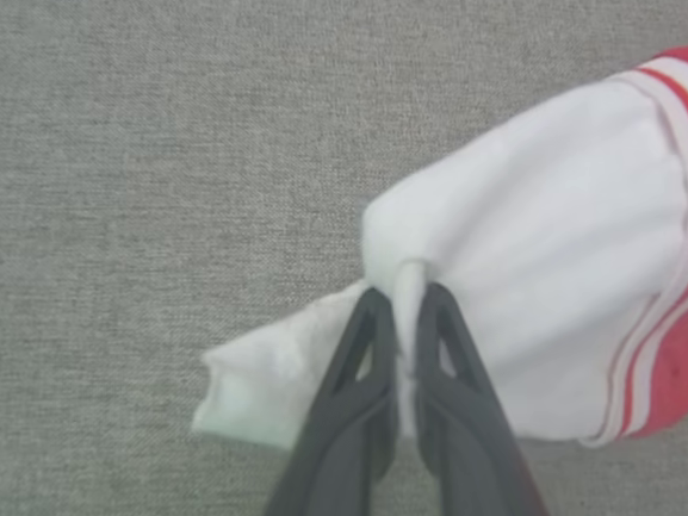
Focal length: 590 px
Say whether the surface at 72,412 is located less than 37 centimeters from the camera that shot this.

Yes.

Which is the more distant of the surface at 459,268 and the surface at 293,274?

The surface at 293,274.

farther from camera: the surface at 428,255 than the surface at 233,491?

No.

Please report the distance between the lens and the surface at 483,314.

10.7 centimeters.

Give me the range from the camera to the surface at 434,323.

9.0 centimeters.

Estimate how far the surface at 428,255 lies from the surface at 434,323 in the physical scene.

1.7 centimeters.

